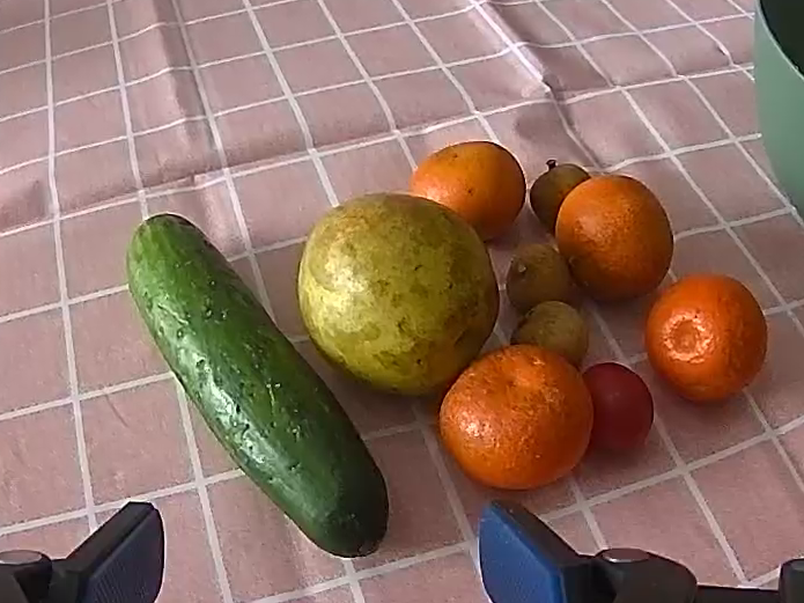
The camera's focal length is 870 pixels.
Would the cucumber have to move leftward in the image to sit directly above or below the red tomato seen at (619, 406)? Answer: No
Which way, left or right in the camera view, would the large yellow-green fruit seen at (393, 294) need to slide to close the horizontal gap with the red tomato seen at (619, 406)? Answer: Right
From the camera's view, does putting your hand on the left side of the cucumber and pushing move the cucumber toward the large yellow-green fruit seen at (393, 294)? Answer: Yes
